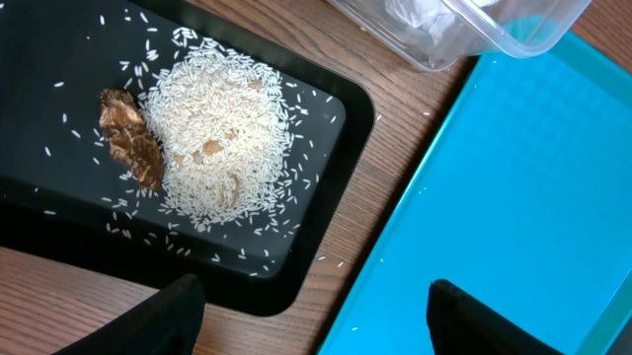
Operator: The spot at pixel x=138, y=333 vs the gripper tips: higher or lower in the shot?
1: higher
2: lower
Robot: 2
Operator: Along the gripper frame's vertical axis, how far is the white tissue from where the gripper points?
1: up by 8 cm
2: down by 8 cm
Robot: 1
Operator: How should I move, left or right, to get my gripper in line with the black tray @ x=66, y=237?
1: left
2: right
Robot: 1
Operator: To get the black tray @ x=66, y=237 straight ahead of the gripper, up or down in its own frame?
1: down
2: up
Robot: 1
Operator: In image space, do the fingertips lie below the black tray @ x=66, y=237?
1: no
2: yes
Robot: 2
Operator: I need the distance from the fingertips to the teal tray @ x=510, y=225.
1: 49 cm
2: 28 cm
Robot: 2
